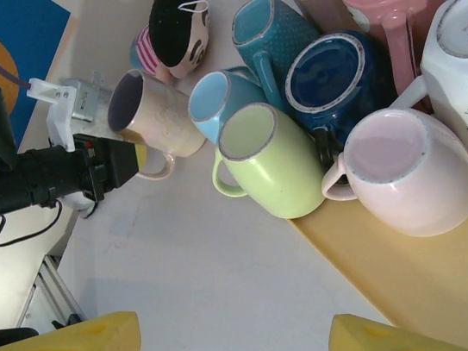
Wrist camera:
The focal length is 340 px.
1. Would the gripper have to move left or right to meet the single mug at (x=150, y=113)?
It's left for the single mug at (x=150, y=113).
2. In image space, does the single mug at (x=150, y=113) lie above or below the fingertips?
In the picture, the single mug at (x=150, y=113) is above the fingertips.
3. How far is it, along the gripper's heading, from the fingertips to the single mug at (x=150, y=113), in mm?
Roughly 352 millimetres.
